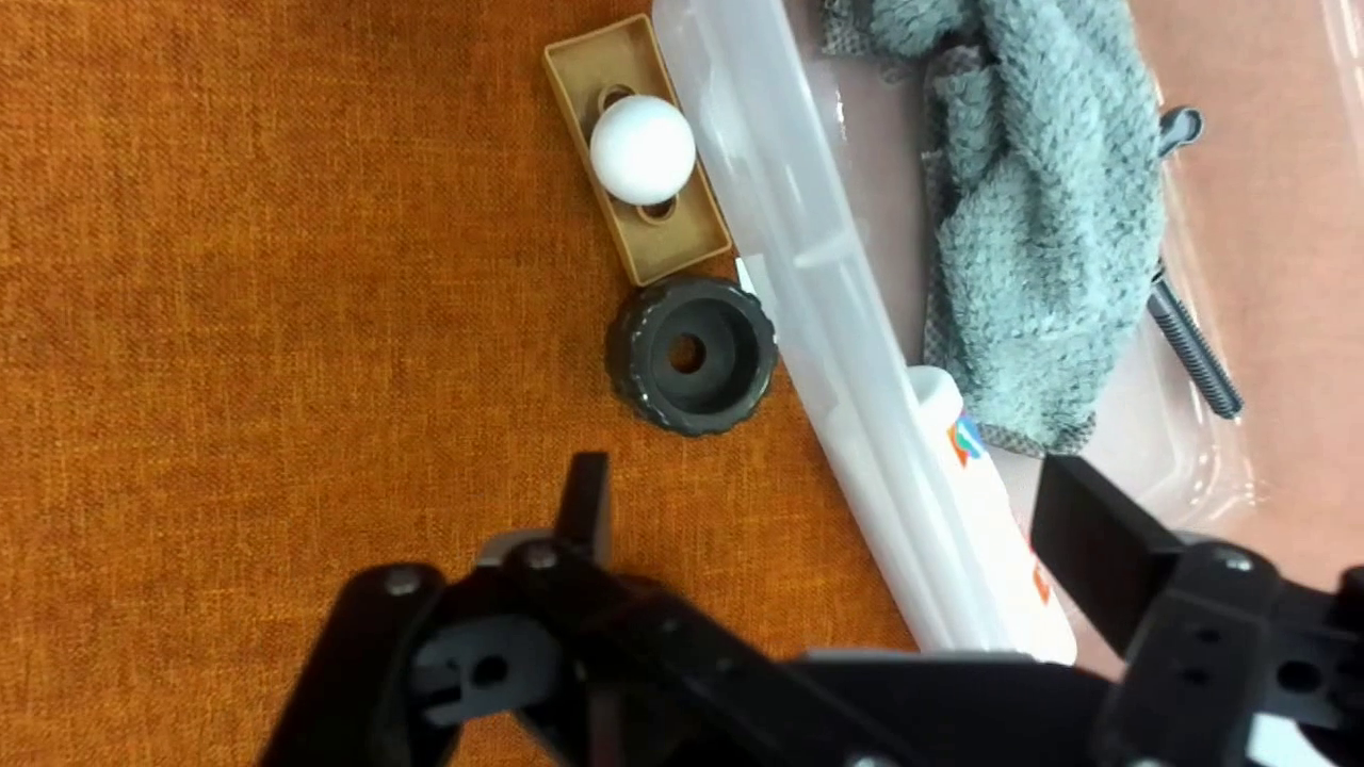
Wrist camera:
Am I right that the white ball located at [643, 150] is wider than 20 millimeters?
yes
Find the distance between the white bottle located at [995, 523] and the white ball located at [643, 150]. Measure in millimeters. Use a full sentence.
Between the white bottle located at [995, 523] and the white ball located at [643, 150], the distance is 179 millimeters.
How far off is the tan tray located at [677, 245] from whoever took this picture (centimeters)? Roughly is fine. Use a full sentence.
Relative to the camera, the tan tray located at [677, 245] sits at a depth of 30 centimeters.
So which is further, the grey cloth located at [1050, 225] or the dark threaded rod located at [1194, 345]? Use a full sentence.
Of the grey cloth located at [1050, 225] and the dark threaded rod located at [1194, 345], the more remote from the camera is the dark threaded rod.
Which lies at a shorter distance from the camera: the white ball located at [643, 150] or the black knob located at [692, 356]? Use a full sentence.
Out of the white ball located at [643, 150] and the black knob located at [692, 356], closest to the camera is the white ball.
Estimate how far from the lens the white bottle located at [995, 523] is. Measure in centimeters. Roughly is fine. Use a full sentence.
In camera coordinates, the white bottle located at [995, 523] has a depth of 28 centimeters.
